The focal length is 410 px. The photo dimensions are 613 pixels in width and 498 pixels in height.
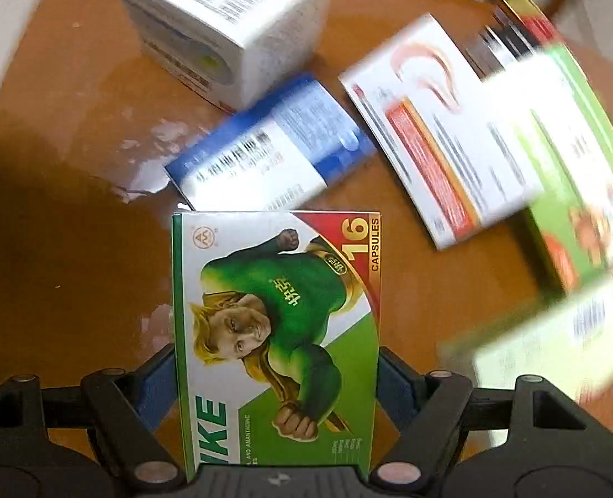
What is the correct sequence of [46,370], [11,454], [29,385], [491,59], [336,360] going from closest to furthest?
[11,454] → [29,385] → [336,360] → [46,370] → [491,59]

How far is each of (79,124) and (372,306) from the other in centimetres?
25.9

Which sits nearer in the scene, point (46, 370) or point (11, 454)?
point (11, 454)

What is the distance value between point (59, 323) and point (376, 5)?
35.0 cm

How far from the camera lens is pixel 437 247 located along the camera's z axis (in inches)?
10.48

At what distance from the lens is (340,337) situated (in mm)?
114

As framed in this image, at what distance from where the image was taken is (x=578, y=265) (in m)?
0.24

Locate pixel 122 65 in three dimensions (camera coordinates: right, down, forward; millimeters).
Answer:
(-138, -142, 270)

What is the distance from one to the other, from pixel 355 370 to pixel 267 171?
0.17 meters

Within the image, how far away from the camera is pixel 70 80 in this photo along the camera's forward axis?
26.5 cm

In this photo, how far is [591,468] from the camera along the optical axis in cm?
4.9

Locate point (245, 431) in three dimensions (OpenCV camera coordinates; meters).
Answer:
(-0.017, 0.053, 0.110)

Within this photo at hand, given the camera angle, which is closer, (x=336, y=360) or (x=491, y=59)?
(x=336, y=360)

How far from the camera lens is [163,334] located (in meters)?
0.25

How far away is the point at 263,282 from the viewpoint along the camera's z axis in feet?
0.37

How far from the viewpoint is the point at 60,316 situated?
24.1 centimetres

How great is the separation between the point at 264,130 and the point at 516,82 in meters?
0.18
